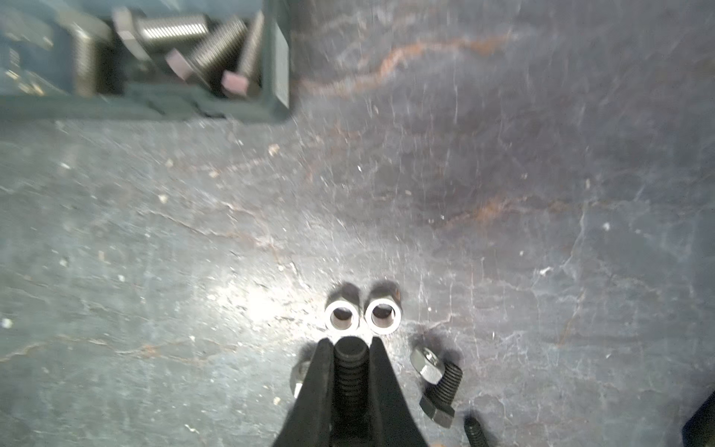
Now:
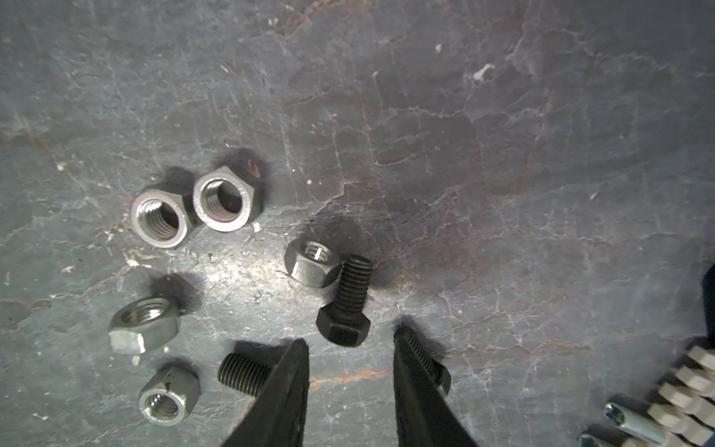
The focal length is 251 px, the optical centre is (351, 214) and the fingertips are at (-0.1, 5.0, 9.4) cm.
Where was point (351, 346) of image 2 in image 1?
[446, 427]
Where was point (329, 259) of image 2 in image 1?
[437, 364]
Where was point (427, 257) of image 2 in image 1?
[495, 372]
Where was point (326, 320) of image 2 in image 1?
[430, 404]
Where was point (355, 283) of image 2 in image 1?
[451, 383]
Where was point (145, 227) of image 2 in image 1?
[331, 319]
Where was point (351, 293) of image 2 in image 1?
[448, 390]
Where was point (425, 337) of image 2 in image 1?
[484, 429]
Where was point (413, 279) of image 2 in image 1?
[483, 385]
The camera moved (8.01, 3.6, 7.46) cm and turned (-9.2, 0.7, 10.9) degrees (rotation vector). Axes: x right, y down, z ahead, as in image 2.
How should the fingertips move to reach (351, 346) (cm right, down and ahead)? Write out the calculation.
Same point in image 1: (446, 427)
Lens distortion: small
Without the rotation = (446, 427) rotated by (9.2, -0.7, -10.9) degrees = (464, 347)
Disparity in x = 464 - 351 = 113 px
Pixels from centre = 464 - 351 = 113 px
Depth = (focal length × move right - pixels from centre × move ahead) / disparity = (251 × 8.01 - 113 × 7.46) / 113 = (2010.51 - 842.98) / 113 = 1167.53 / 113 = 10.3 cm
Right of the camera ≈ 0.0 cm
Down from the camera ≈ 5.1 cm
From the fingertips = (right, down, depth) - fingertips = (0.0, 5.1, 10.3) - (-0.1, 5.0, 9.4) = (0.1, 0.1, 0.9) cm
If I closed now, would that point be between the fingertips? maybe
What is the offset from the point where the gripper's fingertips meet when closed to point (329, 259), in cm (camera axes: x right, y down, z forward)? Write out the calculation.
Same point in image 1: (437, 364)
Lens distortion: small
Without the rotation = (437, 364) rotated by (9.2, -0.7, -10.9) degrees = (449, 297)
Disparity in x = 449 - 329 = 120 px
Pixels from centre = 449 - 351 = 98 px
Depth = (focal length × move right - pixels from centre × move ahead) / disparity = (251 × 8.01 - 98 × 7.46) / 120 = (2010.51 - 731.08) / 120 = 1279.43 / 120 = 10.7 cm
Right of the camera = (x - centre x) × depth / focal length = (329 - 351) × 10.7 / 251 = -0.9 cm
Down from the camera = (y - centre y) × depth / focal length = (259 - 214) × 10.7 / 251 = 1.9 cm
From the fingertips = (right, down, depth) - fingertips = (-0.9, 1.9, 10.7) - (-0.1, 5.0, 9.4) = (-0.8, -3.1, 1.3) cm
If I closed now, would that point be between the fingertips? no
